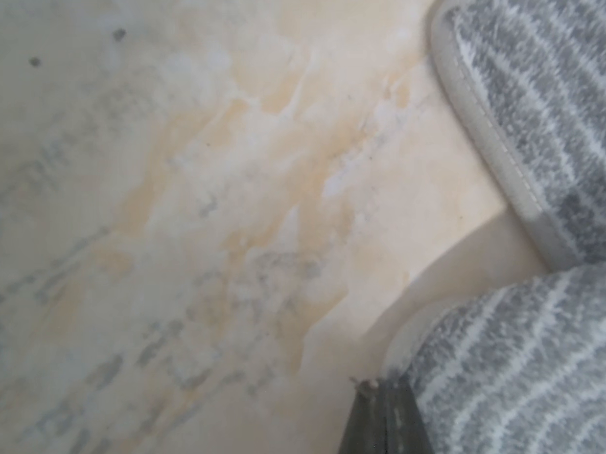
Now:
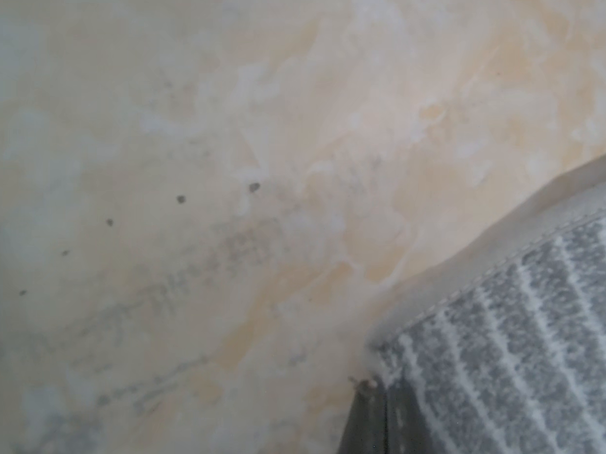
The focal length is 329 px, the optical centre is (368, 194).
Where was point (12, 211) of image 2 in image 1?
out of view
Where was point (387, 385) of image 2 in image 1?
on the gripper
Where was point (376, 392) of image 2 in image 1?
on the gripper
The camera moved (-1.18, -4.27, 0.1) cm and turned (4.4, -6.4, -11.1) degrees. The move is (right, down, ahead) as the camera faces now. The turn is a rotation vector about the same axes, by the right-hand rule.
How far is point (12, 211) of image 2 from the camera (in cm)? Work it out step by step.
In image 1: out of view, so can't triangulate
Estimated depth ≈ 9.5 cm
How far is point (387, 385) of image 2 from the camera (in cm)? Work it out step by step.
In image 1: it moves with the camera, so can't triangulate
Estimated depth ≈ 8.8 cm
